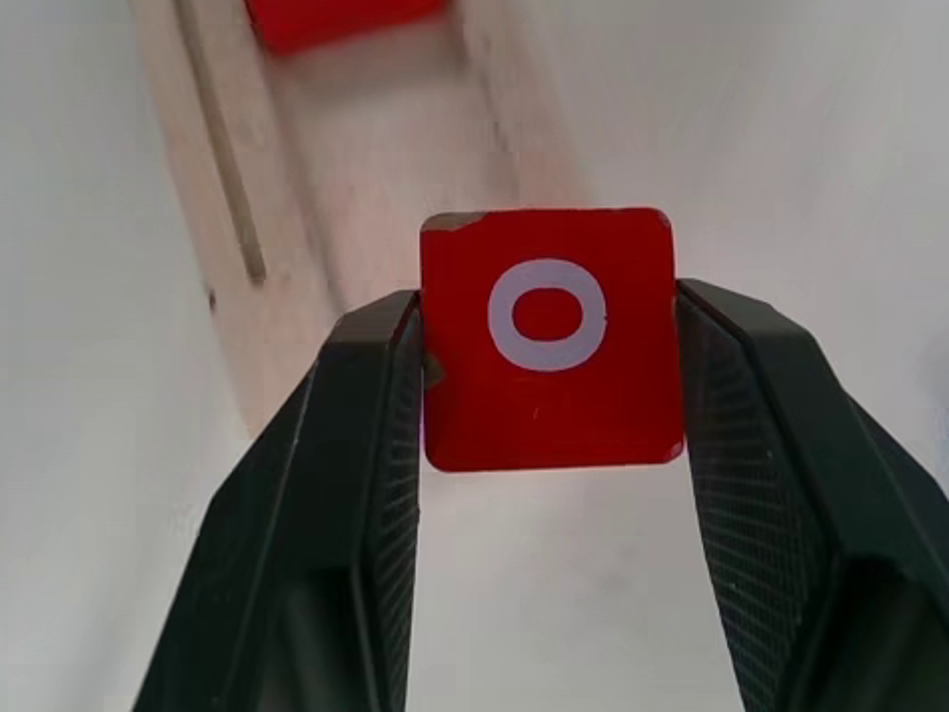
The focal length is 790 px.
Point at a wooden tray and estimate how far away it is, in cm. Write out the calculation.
Position in the image: (312, 163)
Edges: (156, 102), (513, 0)
Size in pixels = √((513 − 156)² + (102 − 0)²) = 371 px
True size ≈ 7.0 cm
Depth = focal length × true size ÷ size in pixels = 790 × 7.0 ÷ 371 = 14.9 cm
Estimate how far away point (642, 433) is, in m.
0.10
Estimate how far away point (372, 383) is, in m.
0.07
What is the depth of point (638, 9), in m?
0.16
